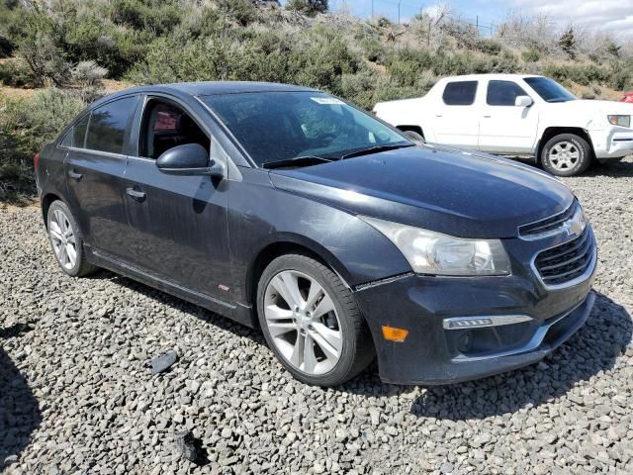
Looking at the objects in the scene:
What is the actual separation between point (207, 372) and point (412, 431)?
1305 mm

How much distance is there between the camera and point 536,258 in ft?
9.08

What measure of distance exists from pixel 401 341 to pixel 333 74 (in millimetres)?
16632

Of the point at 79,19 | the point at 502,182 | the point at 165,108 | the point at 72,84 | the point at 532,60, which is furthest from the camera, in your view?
the point at 532,60

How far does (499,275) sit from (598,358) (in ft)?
3.78

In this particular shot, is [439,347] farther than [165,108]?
No

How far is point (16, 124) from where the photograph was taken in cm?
952

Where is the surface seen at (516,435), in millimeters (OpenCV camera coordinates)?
(981, 972, 2732)

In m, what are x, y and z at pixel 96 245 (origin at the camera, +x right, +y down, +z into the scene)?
(-1.81, 0.07, 4.58)

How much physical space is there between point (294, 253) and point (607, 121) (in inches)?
304

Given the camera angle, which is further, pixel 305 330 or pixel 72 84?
pixel 72 84

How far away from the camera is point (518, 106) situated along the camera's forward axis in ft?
31.4

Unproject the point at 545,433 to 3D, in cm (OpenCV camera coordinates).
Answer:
(112, 96, 273)

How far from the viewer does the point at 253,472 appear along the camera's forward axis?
2611mm

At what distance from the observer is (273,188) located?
3158 mm

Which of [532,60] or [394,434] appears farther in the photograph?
[532,60]

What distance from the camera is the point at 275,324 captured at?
325 centimetres

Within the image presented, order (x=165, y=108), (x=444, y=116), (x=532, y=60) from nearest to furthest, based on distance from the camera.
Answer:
1. (x=165, y=108)
2. (x=444, y=116)
3. (x=532, y=60)

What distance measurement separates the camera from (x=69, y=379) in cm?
347

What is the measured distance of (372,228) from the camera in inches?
108

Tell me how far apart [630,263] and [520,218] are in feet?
8.81

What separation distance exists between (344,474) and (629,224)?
4957mm

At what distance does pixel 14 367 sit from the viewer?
3.64m
